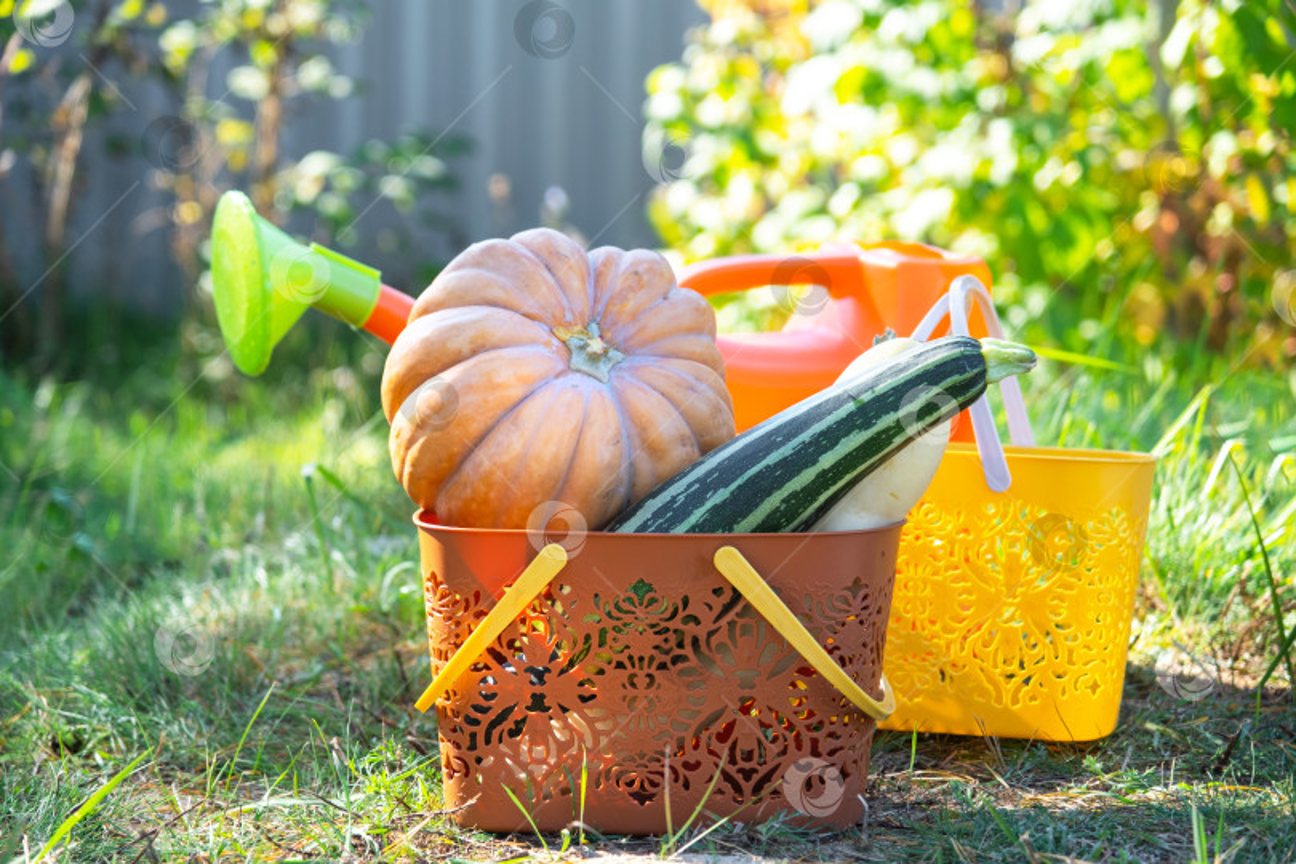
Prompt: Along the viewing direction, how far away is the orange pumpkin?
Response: 109.1 cm

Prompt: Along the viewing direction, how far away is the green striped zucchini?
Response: 107.1 cm

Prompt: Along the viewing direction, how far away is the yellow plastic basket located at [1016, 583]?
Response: 116.7 cm

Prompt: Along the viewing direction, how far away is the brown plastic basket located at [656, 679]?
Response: 103.0 cm

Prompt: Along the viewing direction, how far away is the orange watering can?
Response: 130.6 cm

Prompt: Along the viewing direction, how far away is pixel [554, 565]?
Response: 101.7 cm

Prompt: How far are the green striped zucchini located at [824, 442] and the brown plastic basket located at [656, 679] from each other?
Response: 16.7 cm

